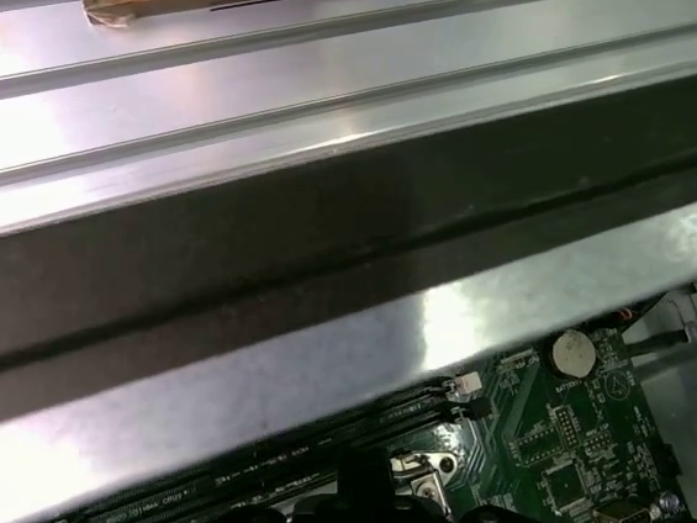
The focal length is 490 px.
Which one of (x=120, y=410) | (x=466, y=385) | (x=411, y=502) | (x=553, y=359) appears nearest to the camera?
(x=120, y=410)

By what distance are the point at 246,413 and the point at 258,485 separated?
6.07 inches

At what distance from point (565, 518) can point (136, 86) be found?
10.07 inches

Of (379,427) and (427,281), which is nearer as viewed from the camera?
(427,281)

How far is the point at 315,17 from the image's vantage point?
241 millimetres

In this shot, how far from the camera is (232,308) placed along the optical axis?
35 millimetres

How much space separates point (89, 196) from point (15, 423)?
19.7cm

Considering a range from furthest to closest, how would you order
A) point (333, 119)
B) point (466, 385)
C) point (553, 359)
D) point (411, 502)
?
1. point (333, 119)
2. point (553, 359)
3. point (466, 385)
4. point (411, 502)

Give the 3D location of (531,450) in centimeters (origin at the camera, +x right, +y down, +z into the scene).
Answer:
(7.4, 7.6, 19.6)

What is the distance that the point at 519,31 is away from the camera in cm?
26.6

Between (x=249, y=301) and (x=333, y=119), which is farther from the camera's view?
(x=333, y=119)

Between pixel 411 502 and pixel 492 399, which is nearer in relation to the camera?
pixel 411 502

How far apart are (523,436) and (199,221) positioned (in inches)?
7.68

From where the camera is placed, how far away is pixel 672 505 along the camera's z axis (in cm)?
20.3

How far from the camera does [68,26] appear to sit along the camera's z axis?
213 millimetres

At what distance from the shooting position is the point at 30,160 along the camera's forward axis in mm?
198

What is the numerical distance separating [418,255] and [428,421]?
6.39 inches

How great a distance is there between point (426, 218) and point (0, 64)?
23.9 centimetres

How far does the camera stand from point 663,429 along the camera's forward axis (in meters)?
0.23

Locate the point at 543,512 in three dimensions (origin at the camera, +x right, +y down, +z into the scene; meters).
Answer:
(0.077, 0.100, 0.191)

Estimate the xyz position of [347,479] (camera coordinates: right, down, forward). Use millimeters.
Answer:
(0, 56, 123)

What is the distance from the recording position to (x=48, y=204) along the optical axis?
0.651 ft

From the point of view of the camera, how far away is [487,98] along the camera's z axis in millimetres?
254
